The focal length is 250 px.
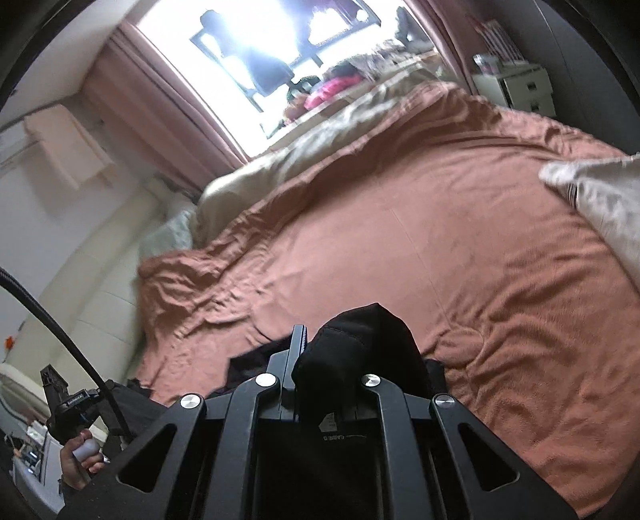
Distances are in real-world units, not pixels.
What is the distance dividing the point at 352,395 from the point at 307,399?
0.050ft

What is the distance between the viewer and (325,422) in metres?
0.078

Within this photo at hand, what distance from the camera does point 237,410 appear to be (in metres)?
0.063

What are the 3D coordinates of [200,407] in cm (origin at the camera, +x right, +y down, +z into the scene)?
(-3.5, 4.0, 6.0)

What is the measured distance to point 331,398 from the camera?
0.249 ft

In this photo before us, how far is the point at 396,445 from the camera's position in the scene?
4.9 centimetres

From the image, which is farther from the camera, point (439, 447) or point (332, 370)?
point (332, 370)

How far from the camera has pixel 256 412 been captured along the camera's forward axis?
0.210 feet

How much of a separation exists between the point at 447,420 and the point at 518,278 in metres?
0.267

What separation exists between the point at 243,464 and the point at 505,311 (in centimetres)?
28.6

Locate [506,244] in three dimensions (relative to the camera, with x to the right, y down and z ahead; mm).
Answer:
(258, -38, 264)

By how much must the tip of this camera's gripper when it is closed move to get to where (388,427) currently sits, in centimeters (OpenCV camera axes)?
(1.8, 0.5, -7.4)

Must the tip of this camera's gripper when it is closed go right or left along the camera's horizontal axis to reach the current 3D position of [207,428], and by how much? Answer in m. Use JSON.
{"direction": "left", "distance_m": 0.034}

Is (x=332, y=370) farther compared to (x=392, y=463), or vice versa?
(x=332, y=370)

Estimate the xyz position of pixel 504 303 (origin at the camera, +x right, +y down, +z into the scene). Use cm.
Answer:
(21.3, 3.5, 22.1)

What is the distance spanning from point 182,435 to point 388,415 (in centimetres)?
5.8

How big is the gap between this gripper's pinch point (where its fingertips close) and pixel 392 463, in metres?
0.088

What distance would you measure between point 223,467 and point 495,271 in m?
0.329

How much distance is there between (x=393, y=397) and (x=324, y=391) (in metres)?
0.023

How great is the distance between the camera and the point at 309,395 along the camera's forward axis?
0.077m

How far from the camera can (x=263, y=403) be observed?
0.071 m

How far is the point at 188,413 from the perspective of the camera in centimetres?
5.6

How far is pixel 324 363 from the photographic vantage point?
7.6 cm

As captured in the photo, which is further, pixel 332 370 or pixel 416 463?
pixel 332 370
